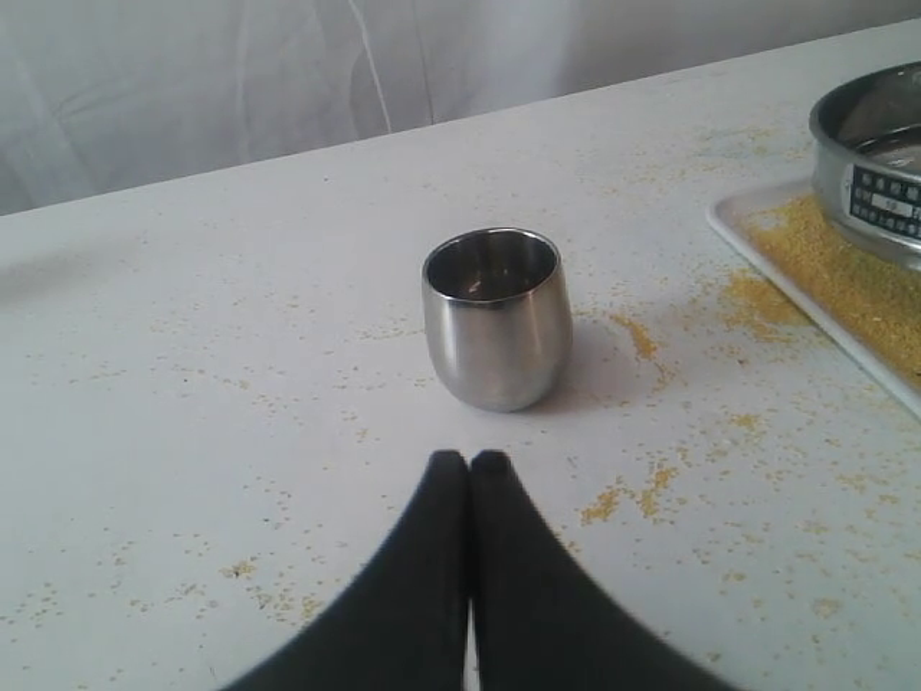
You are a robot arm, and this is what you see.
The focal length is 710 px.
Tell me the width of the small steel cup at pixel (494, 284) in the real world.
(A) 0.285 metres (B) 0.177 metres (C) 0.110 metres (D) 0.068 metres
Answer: D
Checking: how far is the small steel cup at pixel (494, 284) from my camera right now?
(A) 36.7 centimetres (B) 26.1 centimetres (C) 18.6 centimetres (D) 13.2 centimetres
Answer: A
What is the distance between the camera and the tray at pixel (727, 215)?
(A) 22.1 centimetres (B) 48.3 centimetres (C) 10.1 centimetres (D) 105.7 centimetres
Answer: B
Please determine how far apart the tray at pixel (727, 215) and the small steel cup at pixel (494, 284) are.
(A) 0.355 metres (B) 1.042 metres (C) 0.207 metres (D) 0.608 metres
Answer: C
